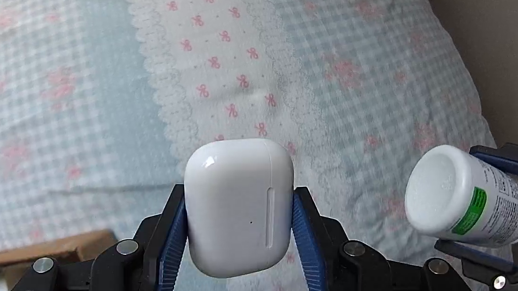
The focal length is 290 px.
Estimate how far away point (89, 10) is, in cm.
32.4
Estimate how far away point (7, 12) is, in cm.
30.3
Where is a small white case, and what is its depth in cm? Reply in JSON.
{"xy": [237, 184], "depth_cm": 10.1}
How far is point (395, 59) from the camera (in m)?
0.373
